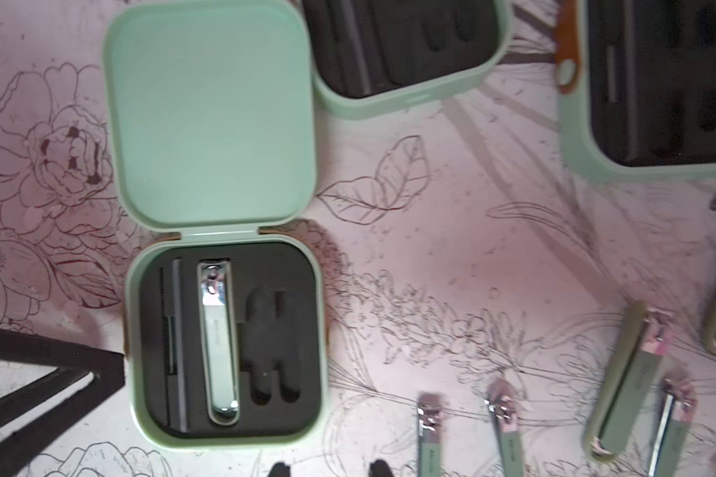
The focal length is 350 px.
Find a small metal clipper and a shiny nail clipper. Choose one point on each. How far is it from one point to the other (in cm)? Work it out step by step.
Small metal clipper: at (429, 405), depth ≈ 19.8 cm
Shiny nail clipper: at (646, 333), depth ≈ 18.6 cm
Offset in the image plane ≈ 11.8 cm
Depth offset = 19.8 - 18.6 = 1.2 cm
Distance = √(offset in the image plane² + depth offset²) = √(11.8² + 1.2²) = 11.9 cm
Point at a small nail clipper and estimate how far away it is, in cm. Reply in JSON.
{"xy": [502, 407], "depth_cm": 19.3}
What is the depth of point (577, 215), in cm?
20.0
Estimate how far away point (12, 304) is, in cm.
21.4
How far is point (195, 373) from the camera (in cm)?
19.7
